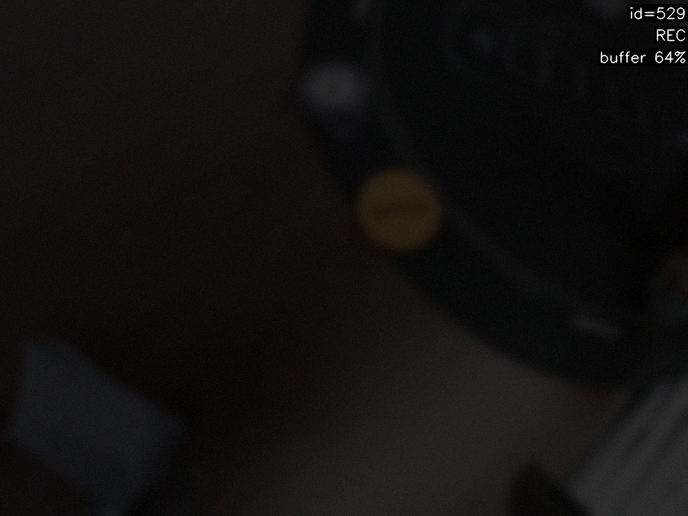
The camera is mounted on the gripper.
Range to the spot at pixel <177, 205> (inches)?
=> 9.1
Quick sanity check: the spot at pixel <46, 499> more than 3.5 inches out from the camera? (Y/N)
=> Y
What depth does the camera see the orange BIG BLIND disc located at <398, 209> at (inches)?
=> 9.3
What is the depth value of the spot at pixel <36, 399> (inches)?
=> 6.7
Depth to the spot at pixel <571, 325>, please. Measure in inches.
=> 9.3
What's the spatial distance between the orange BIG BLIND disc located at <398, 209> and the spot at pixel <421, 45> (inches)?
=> 5.4
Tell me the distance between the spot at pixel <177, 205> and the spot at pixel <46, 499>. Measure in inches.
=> 7.8
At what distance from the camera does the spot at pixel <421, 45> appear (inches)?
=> 10.9
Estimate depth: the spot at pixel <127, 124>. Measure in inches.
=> 9.5
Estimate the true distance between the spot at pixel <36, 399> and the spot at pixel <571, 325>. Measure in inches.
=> 12.4
